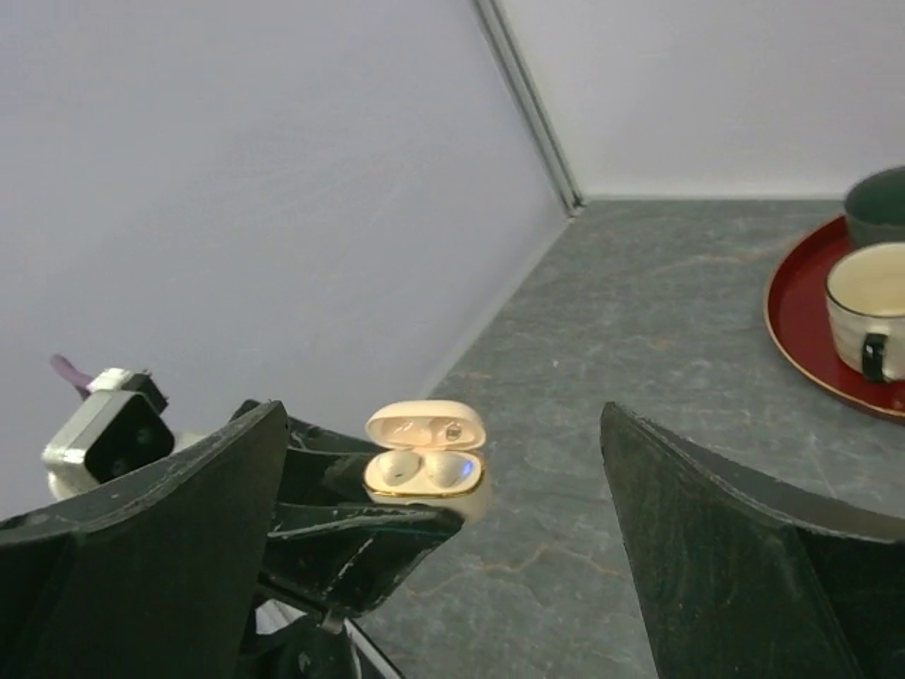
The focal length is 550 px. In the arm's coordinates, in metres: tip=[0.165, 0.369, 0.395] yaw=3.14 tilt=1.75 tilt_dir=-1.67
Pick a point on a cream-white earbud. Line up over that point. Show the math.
Cream-white earbud: pixel (398, 466)
Where the gripper would land: below the picture
Offset right in the picture ≈ -0.053 m
Offset up in the picture ≈ 0.045 m
Picture right, in the arm's axes = (cos(yaw), sin(yaw)) = (cos(3.14), sin(3.14)) = (-1.000, 0.002)
Picture up, in the arm's axes = (-sin(yaw), cos(yaw)) = (-0.002, -1.000)
Move = offset right · picture right + offset up · picture up = -0.053 · (-1.000, 0.002) + 0.045 · (-0.002, -1.000) = (0.053, -0.045) m
Goal = tip + move = (0.165, 0.369) + (0.053, -0.045) = (0.218, 0.324) m
Distance to move = √(0.053² + (-0.045)²) = 0.070 m
Already lined up (within 0.02 m)? 0.070 ≥ 0.02, so no
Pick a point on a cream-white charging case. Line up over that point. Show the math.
Cream-white charging case: pixel (431, 466)
Where the gripper would land: below the picture
Offset right in the picture ≈ -0.040 m
Offset up in the picture ≈ 0.043 m
Picture right, in the arm's axes = (cos(yaw), sin(yaw)) = (cos(3.14), sin(3.14)) = (-1.000, 0.002)
Picture up, in the arm's axes = (-sin(yaw), cos(yaw)) = (-0.002, -1.000)
Move = offset right · picture right + offset up · picture up = -0.040 · (-1.000, 0.002) + 0.043 · (-0.002, -1.000) = (0.040, -0.043) m
Goal = tip + move = (0.165, 0.369) + (0.040, -0.043) = (0.205, 0.326) m
Distance to move = √(0.040² + (-0.043)²) = 0.059 m
Already lined up (within 0.02 m)? 0.059 ≥ 0.02, so no
